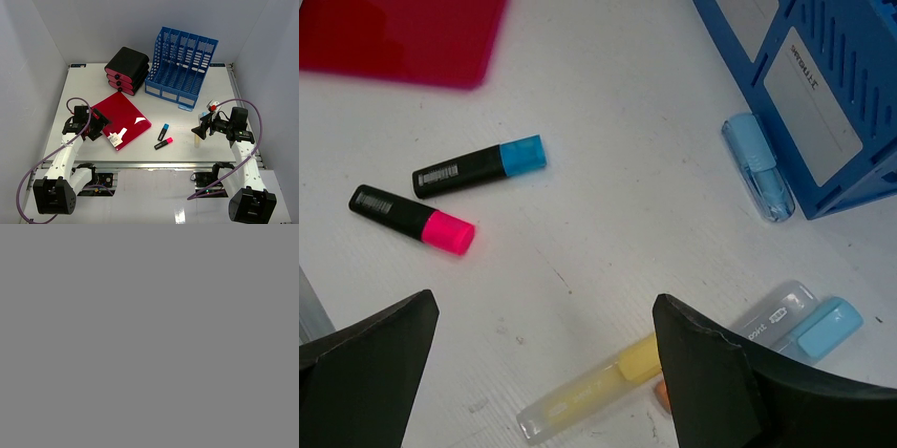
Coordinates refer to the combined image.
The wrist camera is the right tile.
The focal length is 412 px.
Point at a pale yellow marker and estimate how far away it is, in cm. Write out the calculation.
Position in the image: (593, 398)
Edges: (583, 374), (602, 407)
Size in pixels = sqrt((602 - 583)**2 + (407 - 374)**2) = 38 px
Real size ~ 2.4 cm
Distance from the camera = focal length * real size / size in pixels = 412 * 2.4 / 38 = 26.0 cm
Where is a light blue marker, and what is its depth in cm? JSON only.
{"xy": [829, 329], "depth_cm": 25.0}
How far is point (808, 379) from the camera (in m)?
0.07
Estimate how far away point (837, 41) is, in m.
0.21
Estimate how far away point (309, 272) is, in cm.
32.0
